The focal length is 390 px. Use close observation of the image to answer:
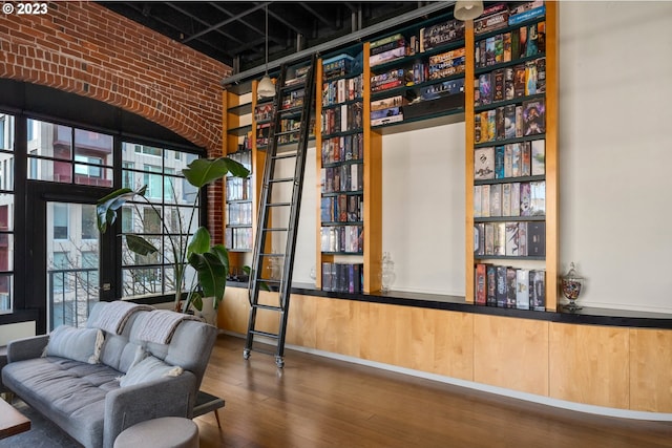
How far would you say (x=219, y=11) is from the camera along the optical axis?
4820 mm

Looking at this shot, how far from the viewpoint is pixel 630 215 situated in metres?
3.30

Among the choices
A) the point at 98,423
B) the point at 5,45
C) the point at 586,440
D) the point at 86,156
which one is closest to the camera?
the point at 98,423

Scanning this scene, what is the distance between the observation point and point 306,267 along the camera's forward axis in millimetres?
5301

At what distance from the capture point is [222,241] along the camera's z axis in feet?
19.6

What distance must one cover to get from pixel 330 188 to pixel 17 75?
10.9ft

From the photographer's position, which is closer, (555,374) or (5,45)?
(555,374)

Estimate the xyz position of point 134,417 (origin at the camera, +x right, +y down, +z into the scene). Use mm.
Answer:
(-1132, 1088, 2223)

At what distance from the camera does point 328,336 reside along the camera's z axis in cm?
448

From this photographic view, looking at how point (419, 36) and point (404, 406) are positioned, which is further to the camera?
point (419, 36)

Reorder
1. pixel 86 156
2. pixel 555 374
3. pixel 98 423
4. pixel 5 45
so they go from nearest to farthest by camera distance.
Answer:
1. pixel 98 423
2. pixel 555 374
3. pixel 5 45
4. pixel 86 156

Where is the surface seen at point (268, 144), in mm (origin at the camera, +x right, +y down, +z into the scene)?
(-871, -1027, 5078)

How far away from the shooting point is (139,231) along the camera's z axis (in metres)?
5.11

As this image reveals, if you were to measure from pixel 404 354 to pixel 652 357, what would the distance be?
1.96 m

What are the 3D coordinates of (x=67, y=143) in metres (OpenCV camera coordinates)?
(-2.99, -0.90, 4.40)

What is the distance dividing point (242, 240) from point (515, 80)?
13.0ft

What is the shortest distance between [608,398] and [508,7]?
3.37m

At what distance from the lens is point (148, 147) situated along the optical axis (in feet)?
17.2

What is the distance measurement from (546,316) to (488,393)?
872 mm

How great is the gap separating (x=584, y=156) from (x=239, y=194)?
418 centimetres

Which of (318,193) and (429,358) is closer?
(429,358)

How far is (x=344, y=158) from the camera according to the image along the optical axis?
15.1ft

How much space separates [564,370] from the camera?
314 cm
